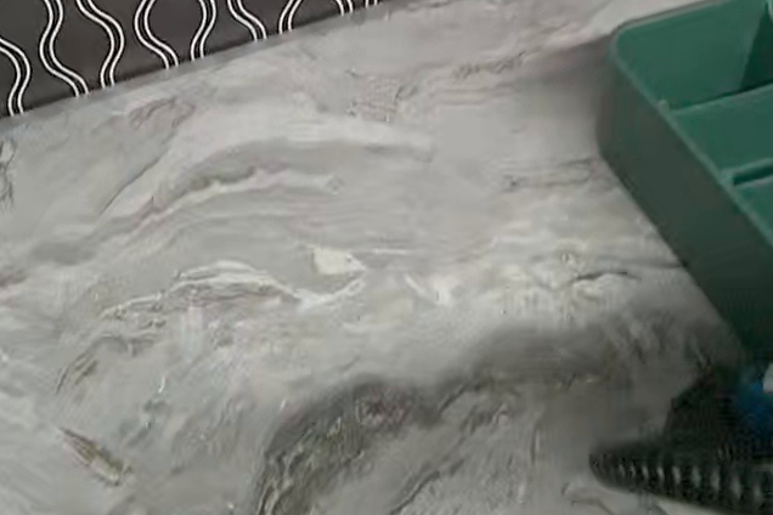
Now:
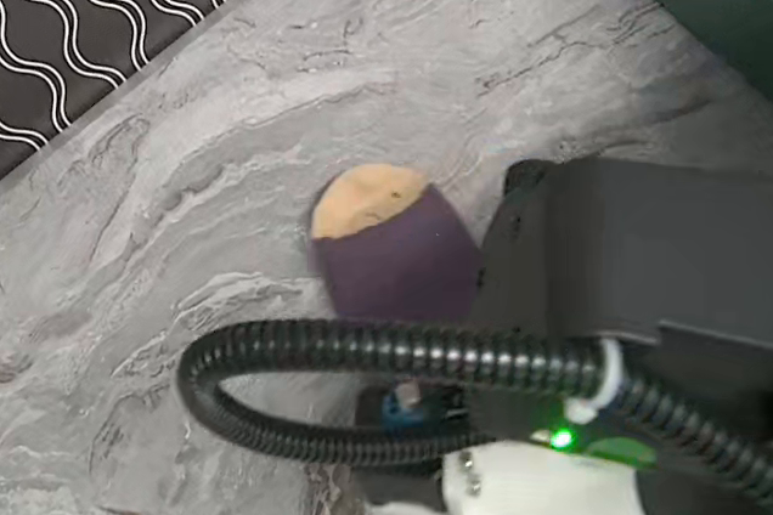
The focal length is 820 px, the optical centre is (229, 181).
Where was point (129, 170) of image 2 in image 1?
[164, 142]
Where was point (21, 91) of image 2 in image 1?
[83, 36]
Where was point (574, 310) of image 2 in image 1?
moved
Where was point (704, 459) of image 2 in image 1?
moved
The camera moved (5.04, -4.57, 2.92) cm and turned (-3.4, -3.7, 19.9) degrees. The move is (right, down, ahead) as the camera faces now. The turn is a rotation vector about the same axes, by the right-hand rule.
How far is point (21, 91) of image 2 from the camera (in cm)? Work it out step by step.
Same point in image 1: (83, 36)
Lens distortion: small, but non-square pixels can throw off triangulation
Depth ≈ 65.2 cm
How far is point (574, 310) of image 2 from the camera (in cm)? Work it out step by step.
Same point in image 1: it moved, so can't triangulate
Depth ≈ 17.1 cm
